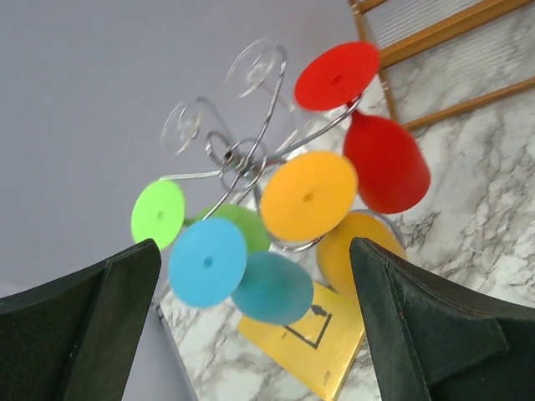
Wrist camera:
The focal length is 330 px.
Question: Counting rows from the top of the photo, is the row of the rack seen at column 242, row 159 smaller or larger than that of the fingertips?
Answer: Smaller.

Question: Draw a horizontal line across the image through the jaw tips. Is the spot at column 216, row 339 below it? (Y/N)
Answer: Y.

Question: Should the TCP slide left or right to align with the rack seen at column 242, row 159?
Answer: left

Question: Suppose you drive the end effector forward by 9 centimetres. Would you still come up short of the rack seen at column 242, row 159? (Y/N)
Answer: Y.

